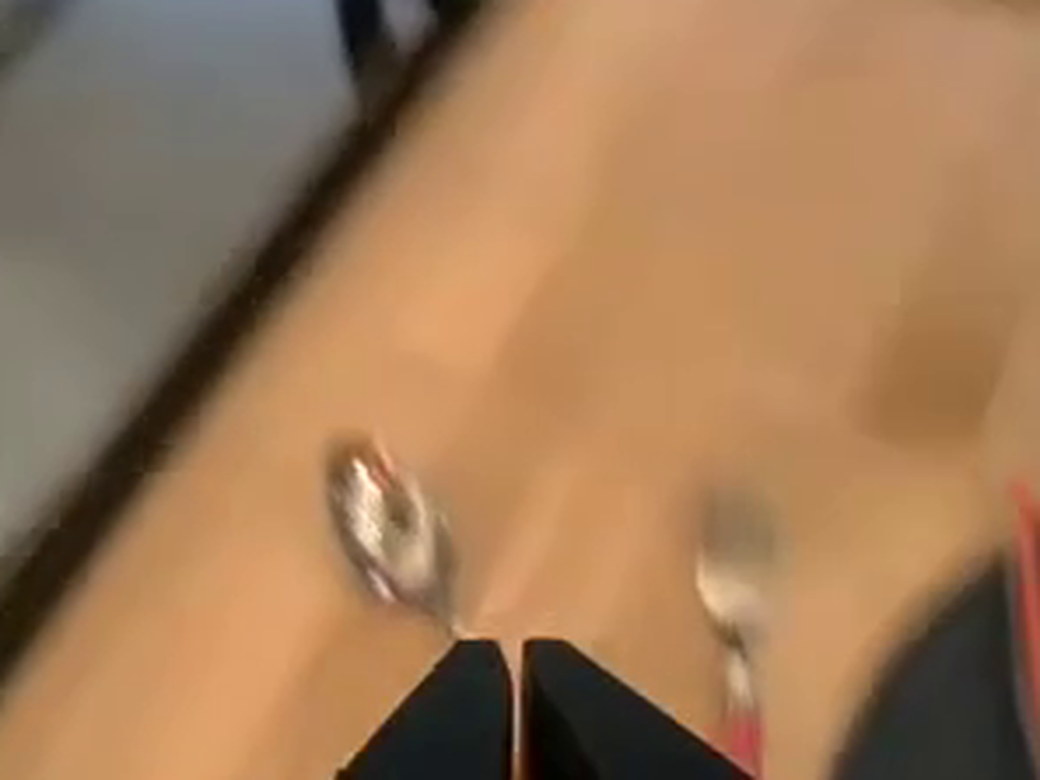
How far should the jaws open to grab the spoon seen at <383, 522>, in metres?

The spoon seen at <383, 522>: about 0.038 metres.

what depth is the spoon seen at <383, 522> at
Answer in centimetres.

The spoon seen at <383, 522> sits about 44.6 centimetres away.

